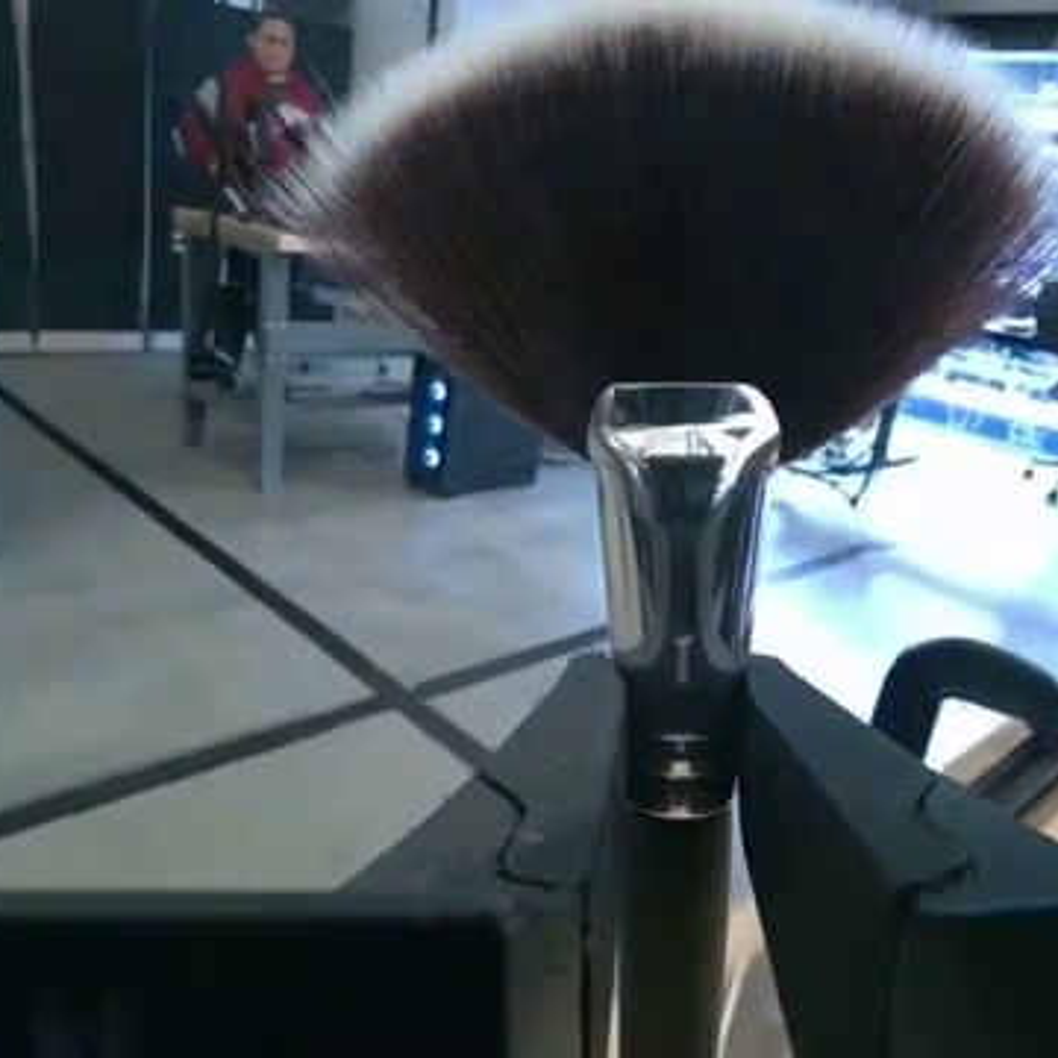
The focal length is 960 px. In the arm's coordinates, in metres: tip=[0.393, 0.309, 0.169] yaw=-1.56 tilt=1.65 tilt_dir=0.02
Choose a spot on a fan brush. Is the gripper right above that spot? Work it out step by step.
Fan brush: at (662, 239)
Spot straight below the gripper: (684, 703)
Gap right in the picture ≈ -0.008 m
Gap up in the picture ≈ 0.000 m
Picture right, in the arm's axes = (cos(yaw), sin(yaw)) = (cos(-1.56), sin(-1.56)) = (0.011, -1.000)
Picture up, in the arm's axes = (-sin(yaw), cos(yaw)) = (1.000, 0.011)
Move = gap right × picture right + gap up × picture up = -0.008 × (0.011, -1.000) + 0.000 × (1.000, 0.011) = (0.000, 0.008) m
New position = tip + move = (0.393, 0.309) + (0.000, 0.008) = (0.393, 0.317) m
Length of the move = √(0.000² + 0.008²) = 0.008 m
Lined up (within 0.02 m)? 0.008 < 0.02, so yes
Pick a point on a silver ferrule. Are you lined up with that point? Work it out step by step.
Silver ferrule: at (674, 771)
Spot straight below the gripper: (684, 703)
Gap right in the picture ≈ -0.002 m
Gap up in the picture ≈ -0.015 m
Picture right, in the arm's axes = (cos(yaw), sin(yaw)) = (cos(-1.56), sin(-1.56)) = (0.011, -1.000)
Picture up, in the arm's axes = (-sin(yaw), cos(yaw)) = (1.000, 0.011)
Move = gap right × picture right + gap up × picture up = -0.002 × (0.011, -1.000) + (-0.015) × (1.000, 0.011) = (-0.015, 0.002) m
New position = tip + move = (0.393, 0.309) + (-0.015, 0.002) = (0.378, 0.311) m
Length of the move = √((-0.015)² + 0.002²) = 0.015 m
Lined up (within 0.02 m)? 0.015 < 0.02, so yes
